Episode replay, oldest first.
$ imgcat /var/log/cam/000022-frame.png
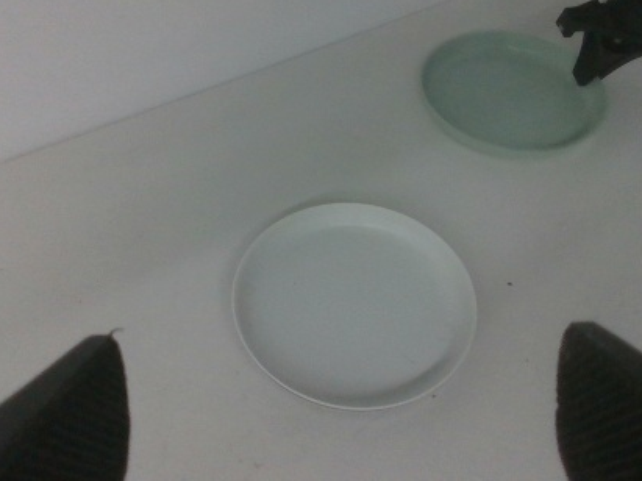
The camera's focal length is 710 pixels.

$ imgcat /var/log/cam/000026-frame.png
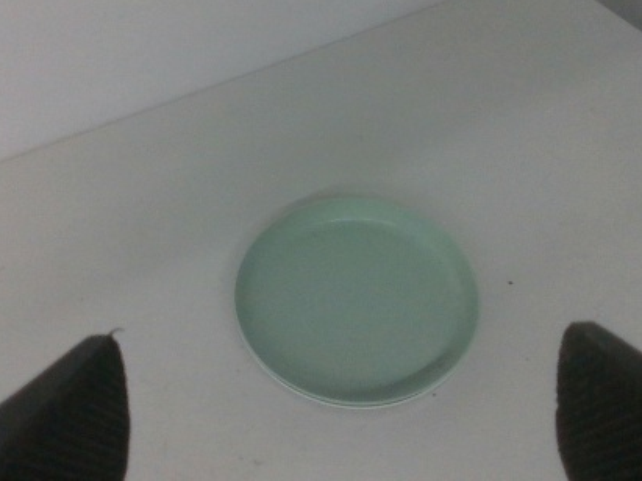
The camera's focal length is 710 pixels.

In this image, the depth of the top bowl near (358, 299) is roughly 56 cm.
